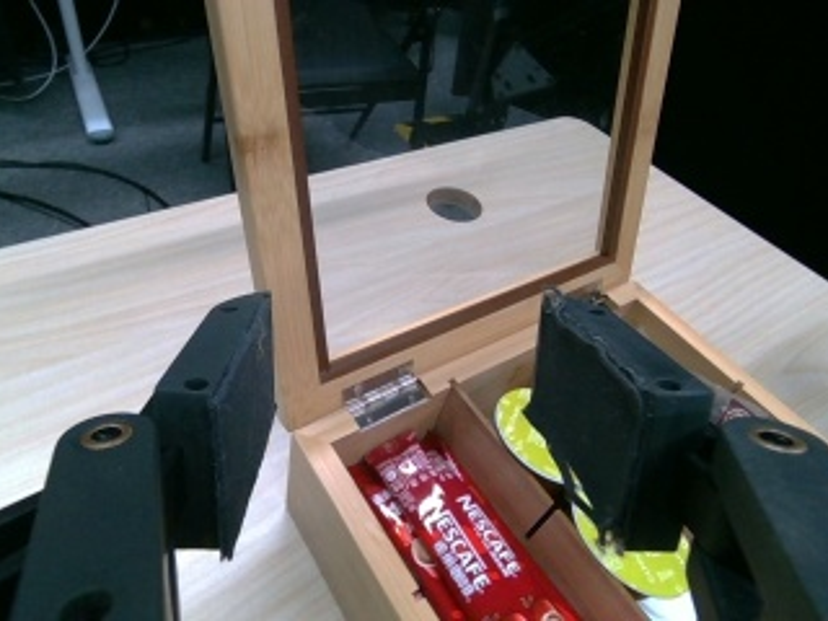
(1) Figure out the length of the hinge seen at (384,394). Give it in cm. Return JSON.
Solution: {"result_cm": 3.5}
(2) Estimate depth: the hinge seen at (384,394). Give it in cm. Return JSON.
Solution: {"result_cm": 25.5}
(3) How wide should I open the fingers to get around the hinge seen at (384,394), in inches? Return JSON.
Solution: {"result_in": 0.7}
